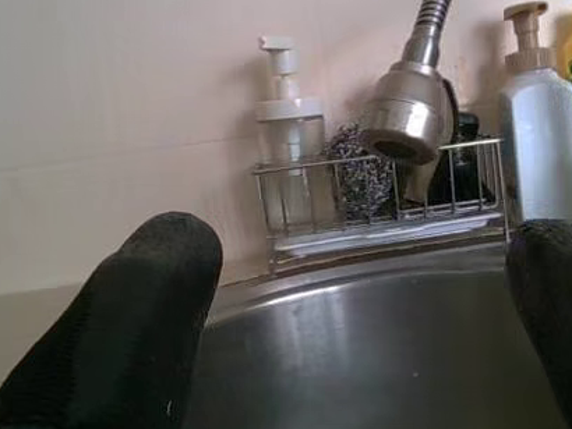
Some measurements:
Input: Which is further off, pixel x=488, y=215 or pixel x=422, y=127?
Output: Pixel x=488, y=215.
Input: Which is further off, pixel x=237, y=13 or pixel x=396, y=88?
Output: Pixel x=237, y=13.
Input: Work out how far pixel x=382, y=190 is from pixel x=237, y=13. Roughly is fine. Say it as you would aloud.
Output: Two hundred three millimetres.
